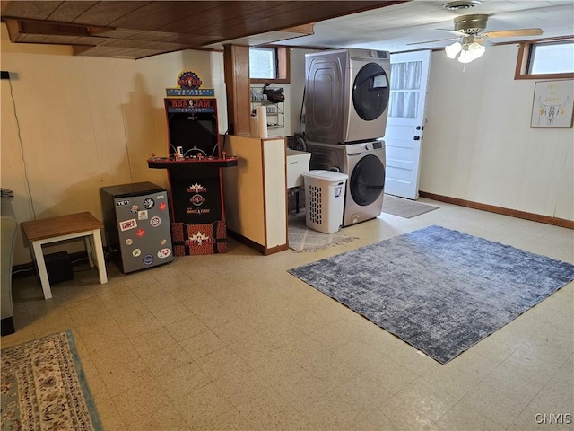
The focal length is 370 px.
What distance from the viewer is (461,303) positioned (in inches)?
112

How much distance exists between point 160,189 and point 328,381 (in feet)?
7.21

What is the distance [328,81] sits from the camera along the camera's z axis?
4.40 m

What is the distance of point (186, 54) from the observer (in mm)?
3955

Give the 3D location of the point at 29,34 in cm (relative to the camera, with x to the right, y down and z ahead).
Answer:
(-169, -119, 245)

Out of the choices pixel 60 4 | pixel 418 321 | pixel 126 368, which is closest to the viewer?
pixel 60 4

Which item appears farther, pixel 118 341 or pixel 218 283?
pixel 218 283

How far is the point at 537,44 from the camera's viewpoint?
14.6 feet

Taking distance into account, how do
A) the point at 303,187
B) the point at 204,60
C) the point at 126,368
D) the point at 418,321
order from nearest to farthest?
the point at 126,368, the point at 418,321, the point at 204,60, the point at 303,187

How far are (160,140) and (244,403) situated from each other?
288cm

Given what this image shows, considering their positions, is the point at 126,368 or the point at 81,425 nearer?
the point at 81,425

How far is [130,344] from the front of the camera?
241 centimetres

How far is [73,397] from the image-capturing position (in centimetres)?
198

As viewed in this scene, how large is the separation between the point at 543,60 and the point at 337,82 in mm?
2511

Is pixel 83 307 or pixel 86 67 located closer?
pixel 83 307

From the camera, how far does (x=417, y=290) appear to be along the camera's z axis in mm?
3031

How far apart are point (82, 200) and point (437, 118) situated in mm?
4785

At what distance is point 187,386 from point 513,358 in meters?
1.93

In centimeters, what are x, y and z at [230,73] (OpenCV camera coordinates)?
(-56, -142, 373)

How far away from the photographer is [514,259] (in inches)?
142

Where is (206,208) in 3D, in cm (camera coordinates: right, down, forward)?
(-79, -7, 369)

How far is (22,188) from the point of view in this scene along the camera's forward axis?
10.7 ft

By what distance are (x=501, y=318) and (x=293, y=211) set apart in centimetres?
304
